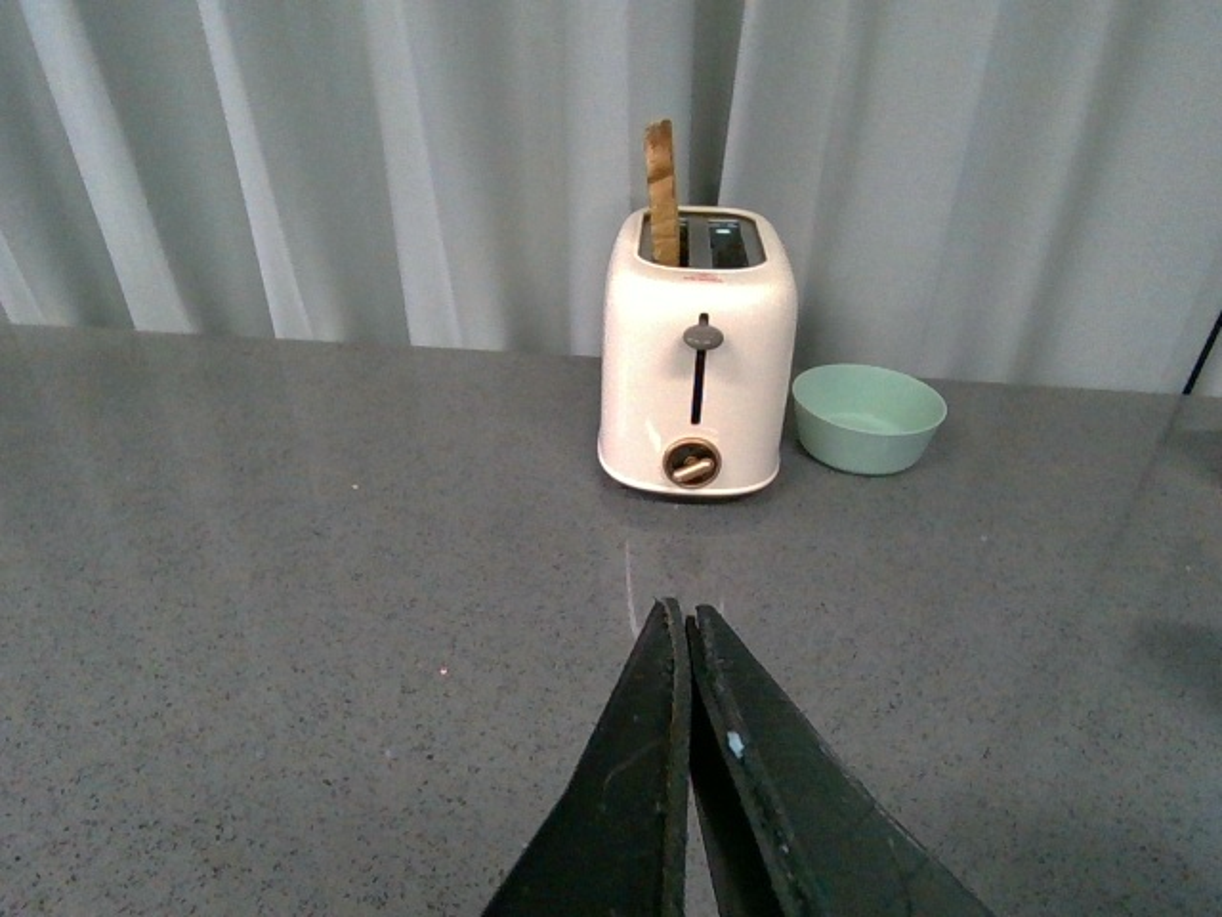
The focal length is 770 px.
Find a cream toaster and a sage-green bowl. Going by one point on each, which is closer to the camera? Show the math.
Cream toaster: at (697, 333), depth ~ 45.8 cm
Sage-green bowl: at (863, 434), depth ~ 56.2 cm
Compare the depths: 45.8 < 56.2
Closer: cream toaster
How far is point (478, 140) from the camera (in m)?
0.679
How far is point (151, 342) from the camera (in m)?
0.809
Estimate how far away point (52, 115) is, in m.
0.724
